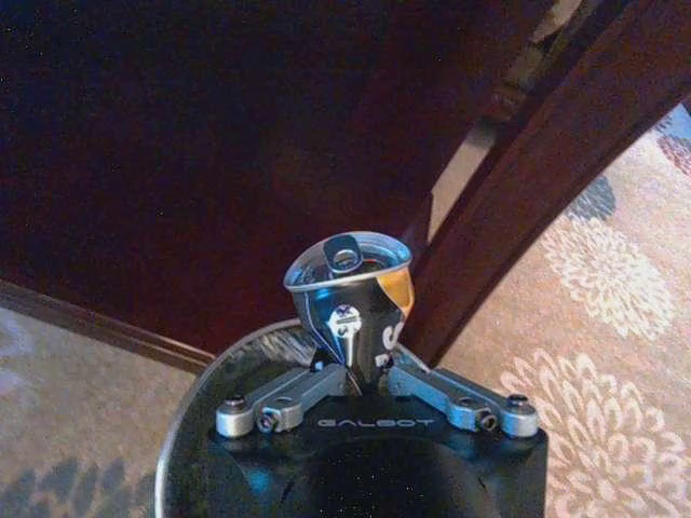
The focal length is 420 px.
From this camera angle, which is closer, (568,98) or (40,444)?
(568,98)

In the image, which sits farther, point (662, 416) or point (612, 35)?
point (662, 416)

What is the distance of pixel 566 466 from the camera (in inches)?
25.67

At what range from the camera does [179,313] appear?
20.99 inches

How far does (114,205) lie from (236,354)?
38.5 centimetres

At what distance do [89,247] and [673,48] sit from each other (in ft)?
1.992

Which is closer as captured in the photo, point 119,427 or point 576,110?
point 576,110

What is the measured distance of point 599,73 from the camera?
0.832 feet

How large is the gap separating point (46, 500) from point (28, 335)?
198 mm

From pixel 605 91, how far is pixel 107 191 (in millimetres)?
598

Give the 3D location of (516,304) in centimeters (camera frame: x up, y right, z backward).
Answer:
(-8.6, 34.7, -83.3)

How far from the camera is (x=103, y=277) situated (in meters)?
0.528

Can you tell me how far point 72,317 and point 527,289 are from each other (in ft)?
2.618

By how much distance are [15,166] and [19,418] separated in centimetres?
33.7

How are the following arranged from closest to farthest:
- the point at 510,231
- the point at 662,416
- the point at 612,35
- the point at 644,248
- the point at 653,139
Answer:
the point at 612,35
the point at 510,231
the point at 662,416
the point at 644,248
the point at 653,139

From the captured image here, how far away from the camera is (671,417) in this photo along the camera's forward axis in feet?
2.567

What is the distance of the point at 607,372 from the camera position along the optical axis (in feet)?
2.620

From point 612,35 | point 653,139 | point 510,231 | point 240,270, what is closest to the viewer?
point 612,35

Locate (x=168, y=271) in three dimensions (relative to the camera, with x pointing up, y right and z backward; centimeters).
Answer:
(-1.3, -22.9, -56.0)

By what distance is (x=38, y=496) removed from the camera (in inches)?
17.08

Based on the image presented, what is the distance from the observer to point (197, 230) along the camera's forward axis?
60.2 cm

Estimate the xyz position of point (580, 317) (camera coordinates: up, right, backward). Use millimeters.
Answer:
(-117, 494, -867)

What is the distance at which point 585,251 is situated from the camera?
101.3 centimetres
